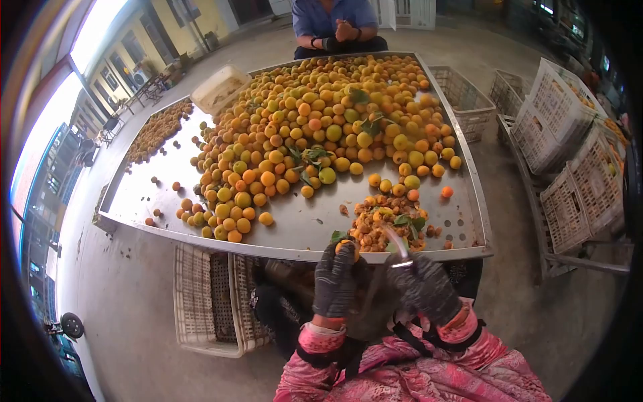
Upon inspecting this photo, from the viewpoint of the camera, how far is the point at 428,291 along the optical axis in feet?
0.726

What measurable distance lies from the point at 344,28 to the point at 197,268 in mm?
1312

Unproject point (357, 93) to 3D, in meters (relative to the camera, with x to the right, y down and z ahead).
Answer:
(0.097, -0.304, 0.584)

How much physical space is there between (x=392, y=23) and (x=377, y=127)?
228.7cm

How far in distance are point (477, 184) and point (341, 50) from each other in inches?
34.35

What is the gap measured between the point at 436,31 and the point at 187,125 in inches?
121.26

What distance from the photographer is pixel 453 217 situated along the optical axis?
1.527 ft

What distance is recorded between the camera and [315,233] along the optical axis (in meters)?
0.523

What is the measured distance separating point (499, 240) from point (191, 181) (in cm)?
136.6

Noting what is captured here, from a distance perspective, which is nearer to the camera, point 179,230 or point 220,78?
point 179,230

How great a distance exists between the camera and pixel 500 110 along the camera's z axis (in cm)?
96.6

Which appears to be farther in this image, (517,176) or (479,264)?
(517,176)

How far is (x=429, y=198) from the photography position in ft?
1.750

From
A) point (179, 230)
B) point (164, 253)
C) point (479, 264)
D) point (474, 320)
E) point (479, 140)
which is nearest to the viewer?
point (474, 320)

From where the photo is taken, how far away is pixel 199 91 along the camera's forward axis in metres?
0.935

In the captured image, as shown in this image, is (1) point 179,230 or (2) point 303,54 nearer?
(1) point 179,230

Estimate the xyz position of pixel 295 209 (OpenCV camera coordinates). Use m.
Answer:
(-0.090, 0.056, 0.612)

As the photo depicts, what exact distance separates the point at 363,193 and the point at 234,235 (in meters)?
0.385

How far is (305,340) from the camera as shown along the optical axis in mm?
264

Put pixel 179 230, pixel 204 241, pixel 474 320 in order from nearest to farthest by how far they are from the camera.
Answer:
pixel 474 320, pixel 204 241, pixel 179 230

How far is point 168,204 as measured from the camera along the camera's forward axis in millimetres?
680

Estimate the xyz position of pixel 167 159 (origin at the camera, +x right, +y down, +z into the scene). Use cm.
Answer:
(-88.1, -17.6, 88.5)

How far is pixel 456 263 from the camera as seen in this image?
1.297 feet
